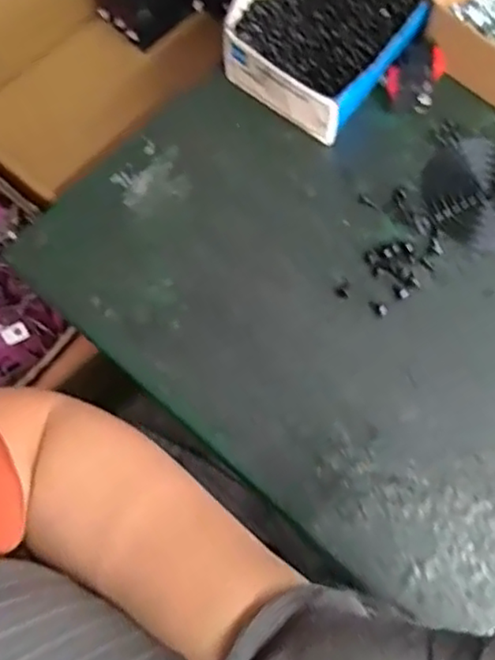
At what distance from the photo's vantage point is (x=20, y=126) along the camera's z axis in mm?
809

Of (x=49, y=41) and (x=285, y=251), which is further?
(x=49, y=41)

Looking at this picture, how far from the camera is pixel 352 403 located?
407 mm

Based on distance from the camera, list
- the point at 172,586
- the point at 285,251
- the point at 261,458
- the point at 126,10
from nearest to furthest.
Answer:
1. the point at 172,586
2. the point at 261,458
3. the point at 285,251
4. the point at 126,10

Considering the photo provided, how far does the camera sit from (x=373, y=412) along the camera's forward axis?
1.332ft

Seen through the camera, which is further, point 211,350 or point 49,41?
point 49,41

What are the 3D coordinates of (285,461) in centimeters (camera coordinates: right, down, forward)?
(2.5, 8.1, 40.1)

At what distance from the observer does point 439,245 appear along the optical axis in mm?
434

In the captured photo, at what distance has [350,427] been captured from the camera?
0.40m

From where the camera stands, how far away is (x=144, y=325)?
1.427ft

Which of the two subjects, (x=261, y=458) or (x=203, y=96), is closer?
(x=261, y=458)

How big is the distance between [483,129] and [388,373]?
20.6 cm

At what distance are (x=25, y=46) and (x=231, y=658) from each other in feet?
2.36

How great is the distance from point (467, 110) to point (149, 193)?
0.25 meters

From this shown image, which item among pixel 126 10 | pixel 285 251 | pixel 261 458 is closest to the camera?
pixel 261 458

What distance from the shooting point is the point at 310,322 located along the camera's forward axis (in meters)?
0.43

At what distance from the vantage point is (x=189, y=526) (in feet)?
1.04

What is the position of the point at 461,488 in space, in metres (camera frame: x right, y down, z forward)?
(0.135, 0.099, 0.392)

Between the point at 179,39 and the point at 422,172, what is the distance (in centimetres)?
47.4

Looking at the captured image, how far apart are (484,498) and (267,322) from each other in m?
0.18

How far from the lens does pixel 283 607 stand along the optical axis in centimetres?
26.7

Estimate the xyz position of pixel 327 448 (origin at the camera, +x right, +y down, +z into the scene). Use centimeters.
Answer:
(5.1, 7.4, 40.2)

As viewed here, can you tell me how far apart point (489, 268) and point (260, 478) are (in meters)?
0.21
